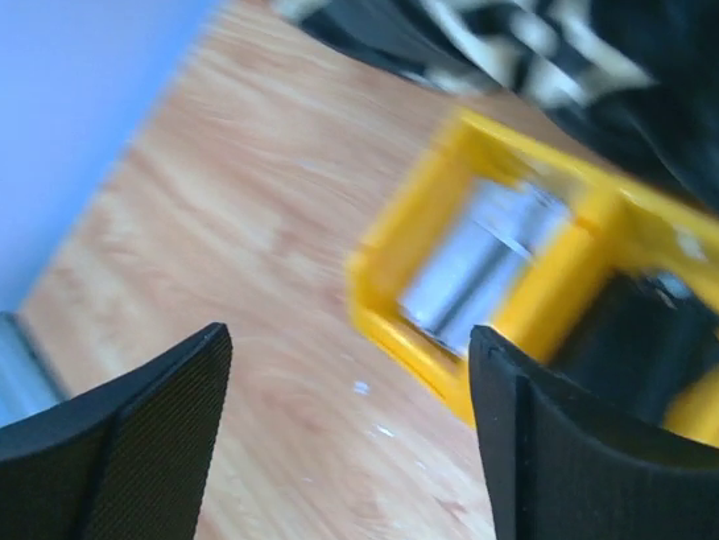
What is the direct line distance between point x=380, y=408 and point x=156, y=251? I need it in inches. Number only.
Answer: 13.3
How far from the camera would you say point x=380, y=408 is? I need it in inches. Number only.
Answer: 17.5
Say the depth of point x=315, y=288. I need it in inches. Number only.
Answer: 20.1
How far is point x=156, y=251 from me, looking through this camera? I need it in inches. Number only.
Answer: 25.1
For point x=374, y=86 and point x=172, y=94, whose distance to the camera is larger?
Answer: point x=172, y=94
